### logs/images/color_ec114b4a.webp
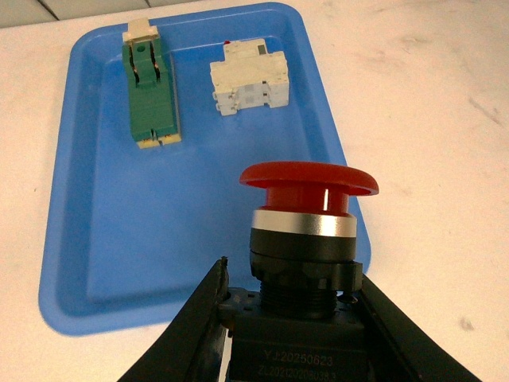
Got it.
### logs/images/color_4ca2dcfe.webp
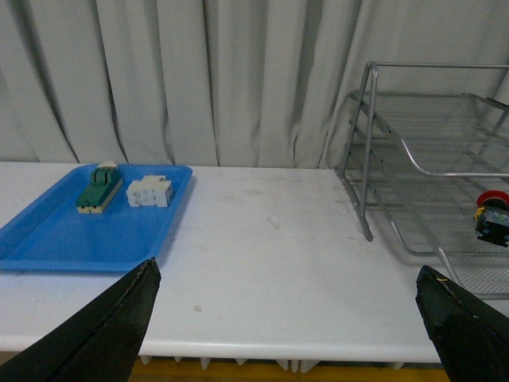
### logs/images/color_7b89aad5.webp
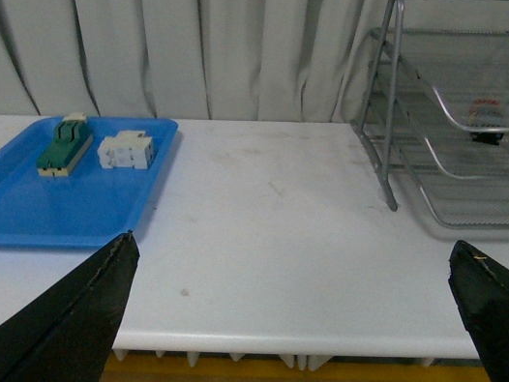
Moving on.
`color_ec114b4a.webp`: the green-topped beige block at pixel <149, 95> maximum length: 14 cm
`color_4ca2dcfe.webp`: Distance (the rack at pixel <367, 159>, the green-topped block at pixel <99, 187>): 50 cm
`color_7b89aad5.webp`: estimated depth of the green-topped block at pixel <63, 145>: 61 cm
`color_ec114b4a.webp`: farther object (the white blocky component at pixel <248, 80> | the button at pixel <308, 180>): The white blocky component
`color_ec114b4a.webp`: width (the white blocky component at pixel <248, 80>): 7 cm
